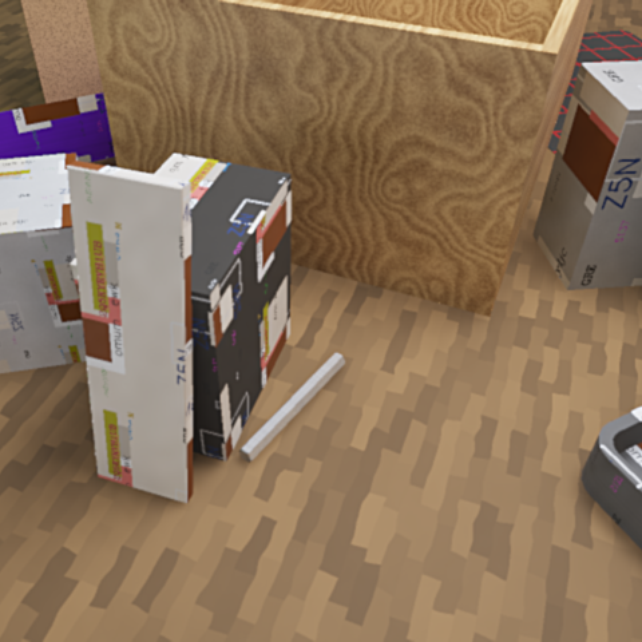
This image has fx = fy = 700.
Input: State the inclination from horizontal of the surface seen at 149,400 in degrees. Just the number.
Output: 78
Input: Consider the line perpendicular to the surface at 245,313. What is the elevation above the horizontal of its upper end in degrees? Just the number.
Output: 0
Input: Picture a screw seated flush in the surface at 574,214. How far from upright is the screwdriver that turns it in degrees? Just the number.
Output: 90
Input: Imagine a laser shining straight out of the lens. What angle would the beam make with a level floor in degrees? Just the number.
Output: 42
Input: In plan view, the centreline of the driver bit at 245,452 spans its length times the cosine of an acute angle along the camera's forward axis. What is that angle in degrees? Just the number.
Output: 33
